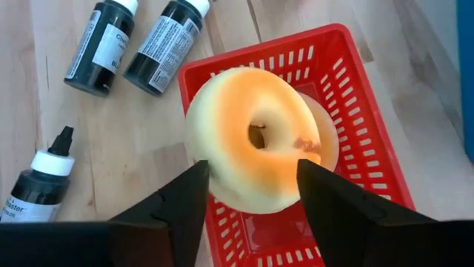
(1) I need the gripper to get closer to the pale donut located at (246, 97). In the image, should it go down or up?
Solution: Up.
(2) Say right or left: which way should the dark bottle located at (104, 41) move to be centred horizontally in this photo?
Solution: Right.
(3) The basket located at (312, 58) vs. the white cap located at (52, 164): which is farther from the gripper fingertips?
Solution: The white cap.
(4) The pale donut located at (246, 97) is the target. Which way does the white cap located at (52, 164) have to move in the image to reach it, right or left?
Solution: Right.
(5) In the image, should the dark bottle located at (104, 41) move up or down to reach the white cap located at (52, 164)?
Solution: Down.
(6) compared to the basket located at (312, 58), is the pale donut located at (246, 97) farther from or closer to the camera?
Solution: Closer.
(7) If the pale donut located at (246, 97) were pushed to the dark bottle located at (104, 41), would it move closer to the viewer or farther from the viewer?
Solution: Farther.
